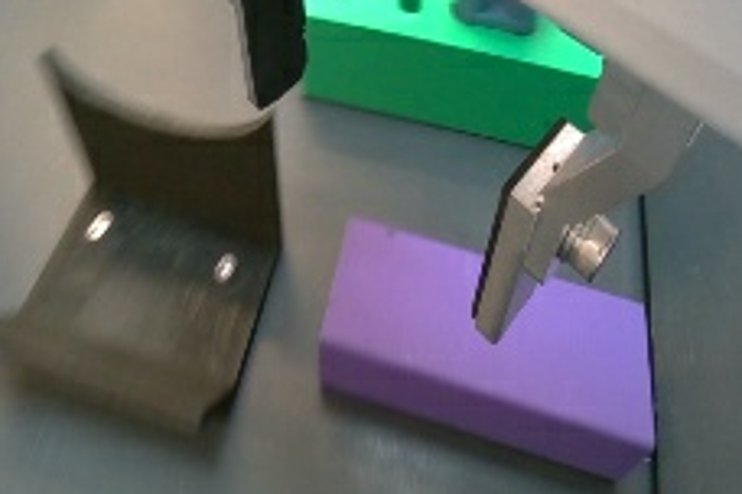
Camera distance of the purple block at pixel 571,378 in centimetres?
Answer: 23cm
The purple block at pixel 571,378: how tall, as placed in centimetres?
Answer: 4cm
